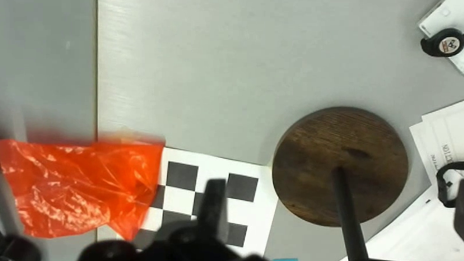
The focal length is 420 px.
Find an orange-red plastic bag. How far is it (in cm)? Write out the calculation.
Location: (84, 187)
Edge pixels: (11, 188), (154, 192)
Apparent size = √((154 − 11)² + (192 − 188)²) = 143 px
True size ≈ 18.3 cm
Distance from the camera = focal length × true size / apparent size = 420 × 18.3 / 143 = 53.7 cm
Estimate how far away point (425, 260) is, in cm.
60.2
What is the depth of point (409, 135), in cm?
51.6
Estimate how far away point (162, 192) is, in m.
0.579
